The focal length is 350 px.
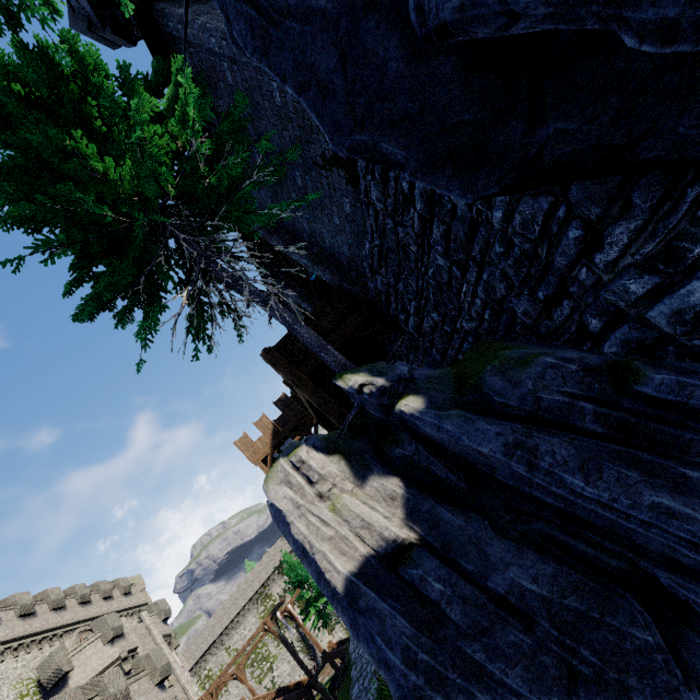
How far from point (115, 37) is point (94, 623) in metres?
38.8

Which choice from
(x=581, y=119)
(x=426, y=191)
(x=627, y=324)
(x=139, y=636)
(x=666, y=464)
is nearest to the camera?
(x=581, y=119)

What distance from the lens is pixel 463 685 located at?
273 cm

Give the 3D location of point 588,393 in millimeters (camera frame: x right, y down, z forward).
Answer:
(2054, 371, 3008)

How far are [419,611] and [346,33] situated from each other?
4.62m

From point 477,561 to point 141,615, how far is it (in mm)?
41952

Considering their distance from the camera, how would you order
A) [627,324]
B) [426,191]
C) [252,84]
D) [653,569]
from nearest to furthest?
[653,569] < [627,324] < [426,191] < [252,84]

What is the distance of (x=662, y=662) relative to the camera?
8.58 ft

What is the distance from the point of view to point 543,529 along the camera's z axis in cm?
335

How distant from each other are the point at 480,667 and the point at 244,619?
62915 mm

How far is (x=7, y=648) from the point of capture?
82.2ft

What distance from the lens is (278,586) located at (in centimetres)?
5259

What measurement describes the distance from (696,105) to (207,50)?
27.9ft

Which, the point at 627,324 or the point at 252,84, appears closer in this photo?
the point at 627,324

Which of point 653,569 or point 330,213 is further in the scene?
point 330,213

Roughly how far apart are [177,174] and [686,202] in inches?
300

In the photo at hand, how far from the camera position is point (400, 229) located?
19.3ft

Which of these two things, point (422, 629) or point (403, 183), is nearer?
point (422, 629)

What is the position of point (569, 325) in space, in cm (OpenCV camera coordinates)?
(256, -29, 409)

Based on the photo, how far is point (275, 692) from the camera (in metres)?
28.9

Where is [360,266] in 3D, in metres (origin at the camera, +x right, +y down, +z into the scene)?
(0.27, -2.16, 9.05)

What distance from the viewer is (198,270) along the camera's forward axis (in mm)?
6344

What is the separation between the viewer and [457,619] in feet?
9.93
